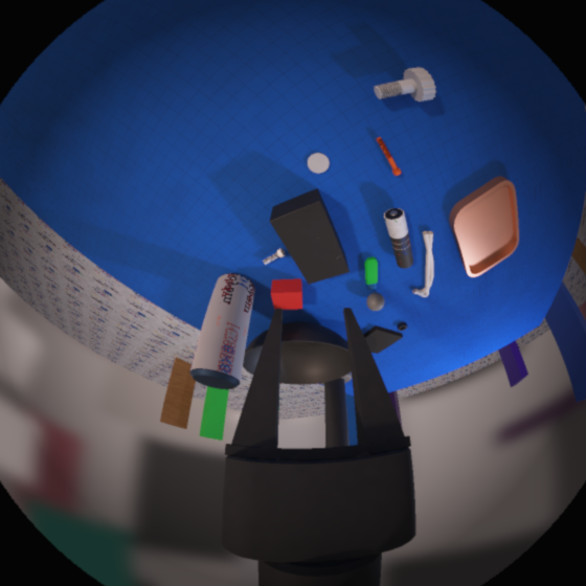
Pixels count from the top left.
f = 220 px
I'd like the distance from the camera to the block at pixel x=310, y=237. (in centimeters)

approx. 18.9 centimetres

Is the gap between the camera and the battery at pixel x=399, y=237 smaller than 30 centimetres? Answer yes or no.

yes

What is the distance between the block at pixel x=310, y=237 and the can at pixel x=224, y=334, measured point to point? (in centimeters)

approx. 12.5 centimetres

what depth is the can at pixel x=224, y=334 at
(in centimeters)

approx. 20.6 centimetres

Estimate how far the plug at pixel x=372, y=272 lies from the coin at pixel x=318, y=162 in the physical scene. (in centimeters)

approx. 14.4 centimetres

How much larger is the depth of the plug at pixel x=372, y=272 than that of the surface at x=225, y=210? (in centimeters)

approx. 5.0 centimetres

